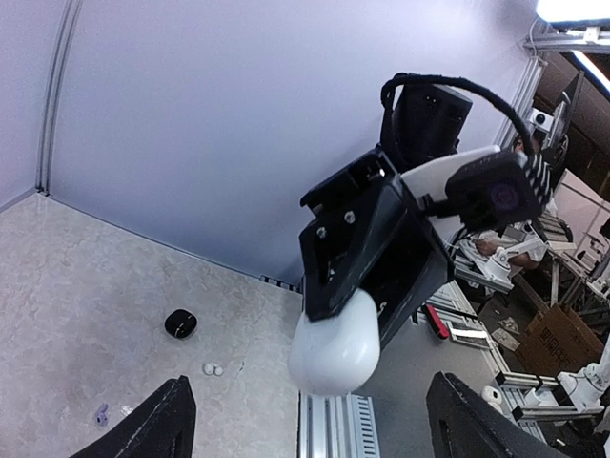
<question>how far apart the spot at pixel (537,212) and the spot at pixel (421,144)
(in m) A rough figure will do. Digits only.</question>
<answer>0.12</answer>
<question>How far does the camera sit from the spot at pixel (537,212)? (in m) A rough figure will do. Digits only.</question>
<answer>0.14</answer>
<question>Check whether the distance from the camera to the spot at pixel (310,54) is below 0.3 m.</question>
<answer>no</answer>
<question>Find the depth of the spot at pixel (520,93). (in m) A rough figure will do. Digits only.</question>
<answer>0.60</answer>
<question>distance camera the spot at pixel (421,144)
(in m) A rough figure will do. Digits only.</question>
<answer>0.24</answer>
